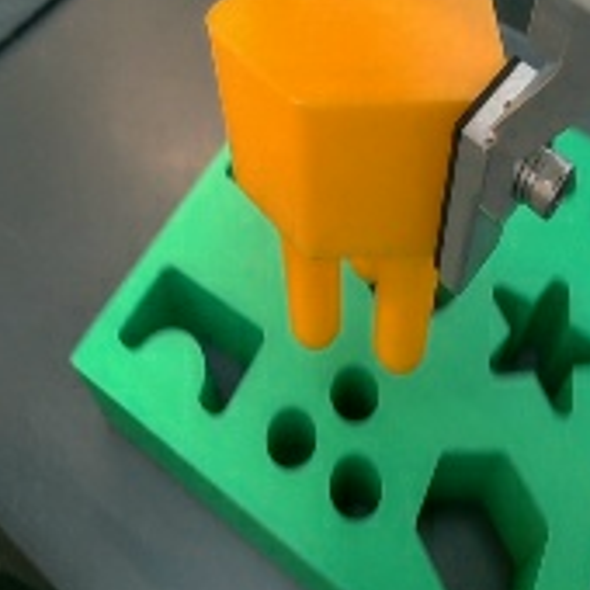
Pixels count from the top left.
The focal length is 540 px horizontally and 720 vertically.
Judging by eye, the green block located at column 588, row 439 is 22 centimeters from the camera.
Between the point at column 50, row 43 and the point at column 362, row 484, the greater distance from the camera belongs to the point at column 50, row 43.
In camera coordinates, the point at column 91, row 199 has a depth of 37 centimeters.
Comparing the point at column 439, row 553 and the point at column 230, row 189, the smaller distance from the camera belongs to the point at column 439, row 553.
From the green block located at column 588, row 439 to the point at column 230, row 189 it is 20 centimeters.
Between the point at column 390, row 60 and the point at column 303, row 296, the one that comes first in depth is the point at column 390, row 60.
